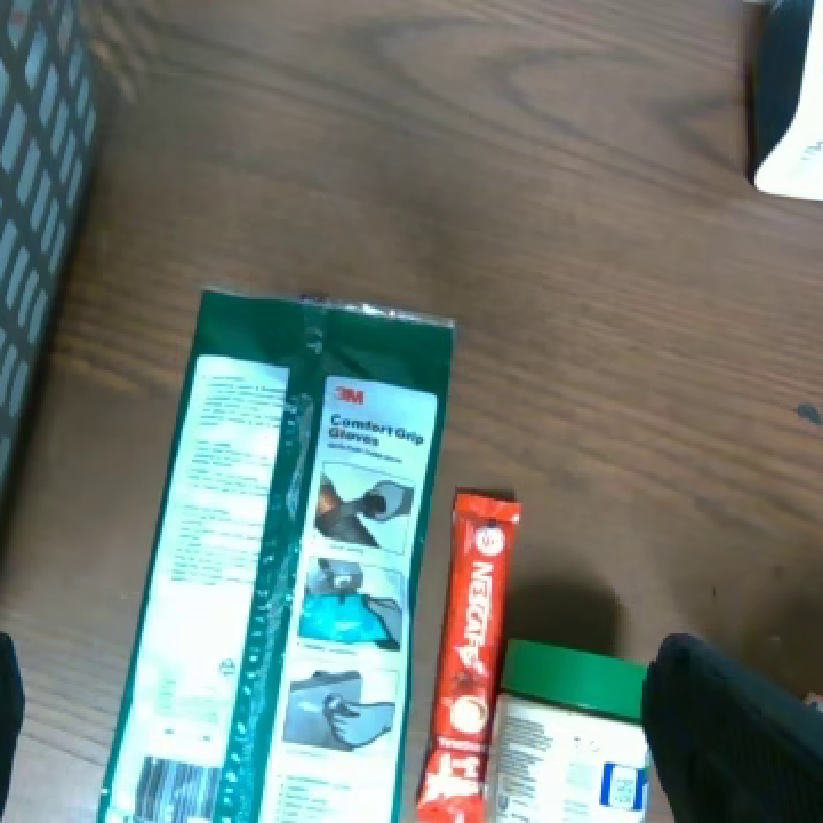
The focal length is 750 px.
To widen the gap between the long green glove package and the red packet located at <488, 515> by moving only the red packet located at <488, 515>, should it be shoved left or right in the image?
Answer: Right.
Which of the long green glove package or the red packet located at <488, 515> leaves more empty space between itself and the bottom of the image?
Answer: The red packet.
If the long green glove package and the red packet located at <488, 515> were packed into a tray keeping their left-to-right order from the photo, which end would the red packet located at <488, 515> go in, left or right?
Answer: Right.
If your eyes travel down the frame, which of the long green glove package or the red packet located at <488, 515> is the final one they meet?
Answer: The long green glove package.
